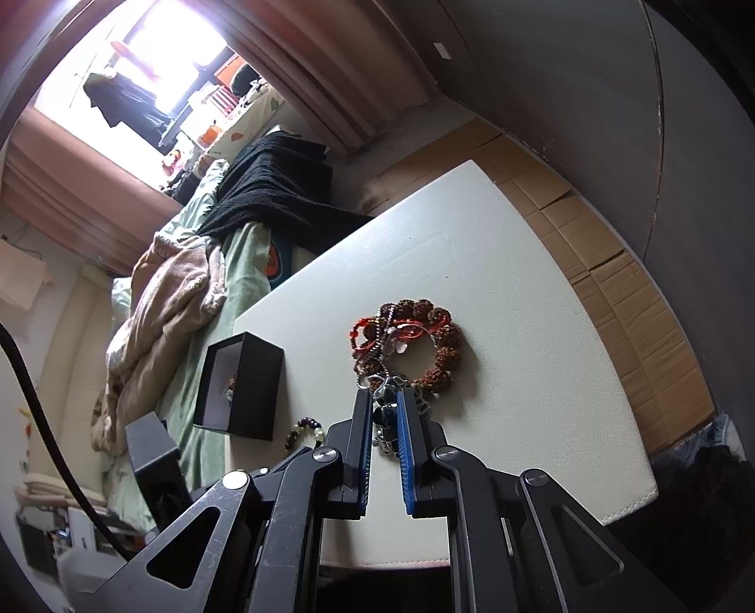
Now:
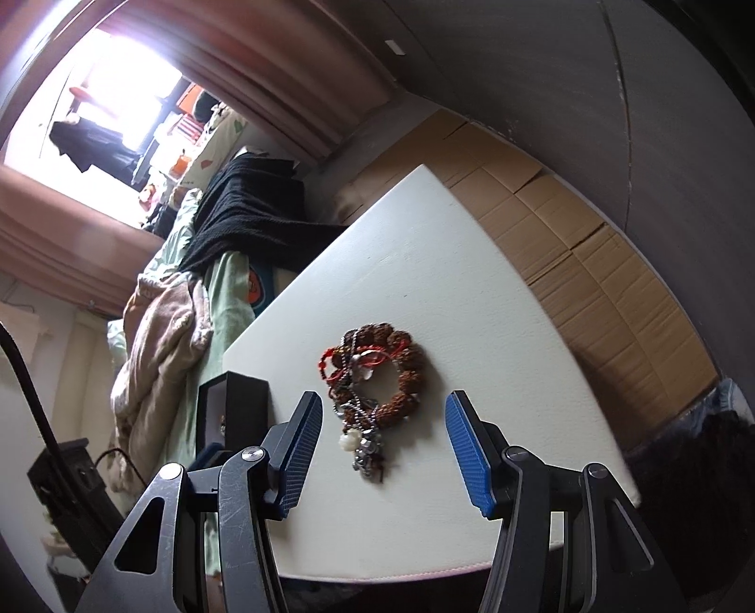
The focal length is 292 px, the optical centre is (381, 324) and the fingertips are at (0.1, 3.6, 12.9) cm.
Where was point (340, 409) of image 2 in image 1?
[366, 381]
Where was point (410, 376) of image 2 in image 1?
[449, 353]
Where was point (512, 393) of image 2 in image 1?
[546, 381]
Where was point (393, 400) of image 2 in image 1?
[428, 375]
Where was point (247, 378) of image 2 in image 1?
[264, 343]
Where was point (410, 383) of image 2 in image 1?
[448, 359]
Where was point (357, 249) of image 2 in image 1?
[396, 230]
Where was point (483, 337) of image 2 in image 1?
[522, 324]
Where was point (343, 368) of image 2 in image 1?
[376, 338]
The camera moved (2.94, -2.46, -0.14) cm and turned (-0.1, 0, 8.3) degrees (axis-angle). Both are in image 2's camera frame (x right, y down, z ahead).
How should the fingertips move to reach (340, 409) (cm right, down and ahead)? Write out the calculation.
Match in image 1: (366, 381)
Lens distortion: small
Without the rotation = (366, 381) rotated by (0.1, 0, -8.3) degrees = (374, 382)
Parallax in x = 374 - 340 = 34 px
Pixels from centre = 374 - 381 = -7 px
Depth = (focal length * move right - pixels from centre * move ahead) / parallax = (292 * 2.94 - (-7) * (-0.14)) / 34 = (858.48 - 0.98) / 34 = 857.5 / 34 = 25.2 cm
Right of the camera ≈ -3.7 cm
Down from the camera ≈ 7.7 cm
Offset = (right, down, depth) - fingertips = (-3.7, 7.7, 25.2) - (0.1, 3.6, 12.9) = (-3.8, 4.1, 12.3) cm
Between the fingers? no
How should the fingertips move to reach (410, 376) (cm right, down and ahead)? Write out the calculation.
Match in image 1: (449, 353)
Lens distortion: small
Without the rotation = (449, 353) rotated by (0.1, 0, -8.3) degrees = (452, 342)
Parallax in x = 452 - 410 = 42 px
Pixels from centre = 452 - 381 = 71 px
Depth = (focal length * move right - pixels from centre * move ahead) / parallax = (292 * 2.94 - 71 * (-0.14)) / 42 = (858.48 - (-9.94)) / 42 = 868.42 / 42 = 20.7 cm
Right of the camera = (x - centre x) * depth / focal length = (410 - 381) * 20.7 / 292 = 2.1 cm
Down from the camera = (y - centre y) * depth / focal length = (376 - 324) * 20.7 / 292 = 3.7 cm
Offset = (right, down, depth) - fingertips = (2.1, 3.7, 20.7) - (0.1, 3.6, 12.9) = (2.0, 0.1, 7.8) cm
Between the fingers? no
